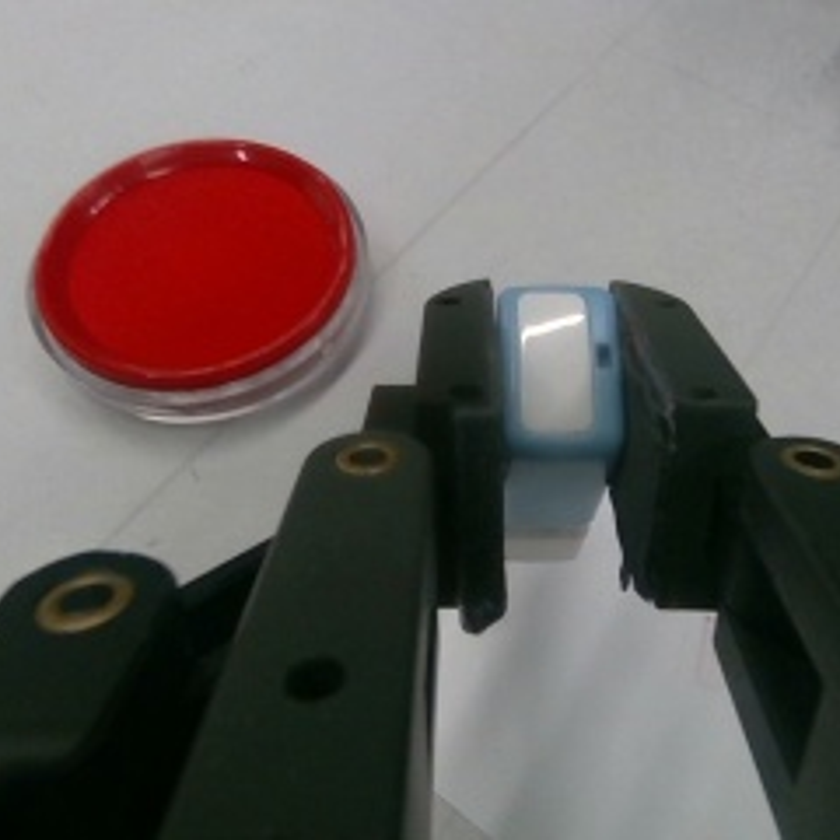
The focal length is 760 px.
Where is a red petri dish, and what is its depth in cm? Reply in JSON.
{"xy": [201, 292], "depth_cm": 18.0}
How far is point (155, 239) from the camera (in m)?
0.19
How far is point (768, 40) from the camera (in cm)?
25.5
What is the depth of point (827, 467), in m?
0.08
